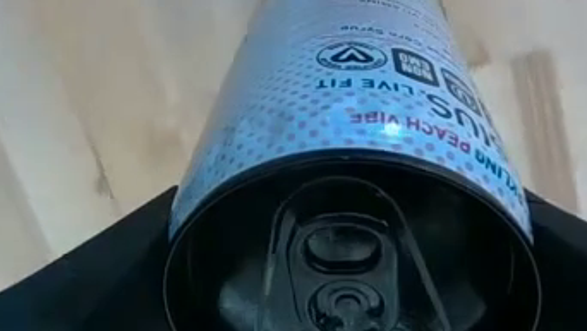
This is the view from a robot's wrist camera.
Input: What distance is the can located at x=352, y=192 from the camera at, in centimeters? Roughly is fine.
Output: 7 cm
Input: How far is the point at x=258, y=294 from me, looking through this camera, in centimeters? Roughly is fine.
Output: 8 cm
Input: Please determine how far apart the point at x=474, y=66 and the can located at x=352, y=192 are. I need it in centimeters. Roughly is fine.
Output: 20 cm
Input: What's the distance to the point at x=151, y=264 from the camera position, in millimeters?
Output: 81 mm
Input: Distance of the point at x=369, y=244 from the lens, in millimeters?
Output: 77 mm
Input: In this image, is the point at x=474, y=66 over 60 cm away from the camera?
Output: No
